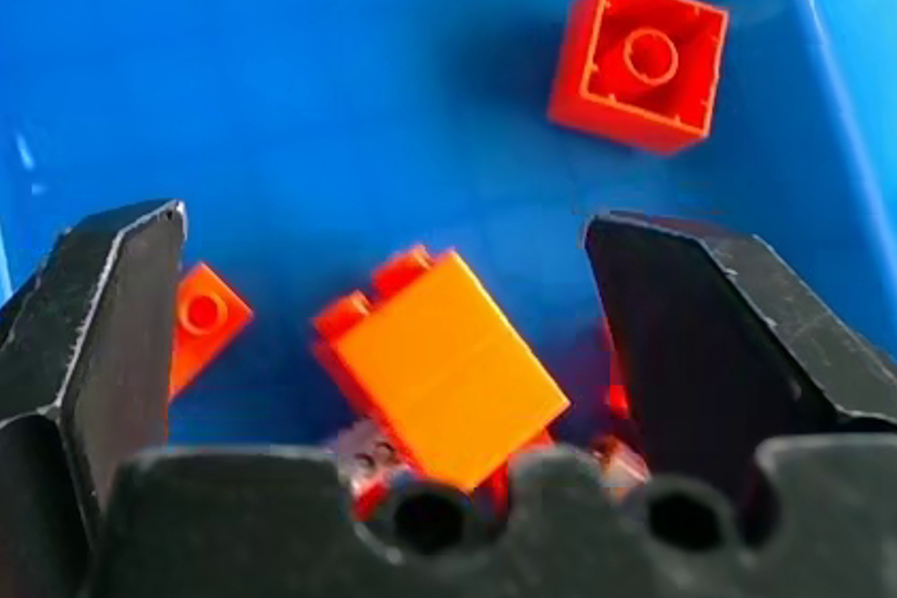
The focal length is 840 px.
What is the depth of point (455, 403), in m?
0.149
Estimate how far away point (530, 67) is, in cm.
19.7
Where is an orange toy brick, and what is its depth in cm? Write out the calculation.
Position in the image: (426, 358)
Edge pixels: (376, 417), (504, 319)
Size in the image = sqrt((504 - 376)**2 + (417 - 319)**2) = 161 px
True size ~ 3.0 cm
Distance = focal length * true size / size in the image = 840 * 3.0 / 161 = 15.7 cm
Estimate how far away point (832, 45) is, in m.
0.202
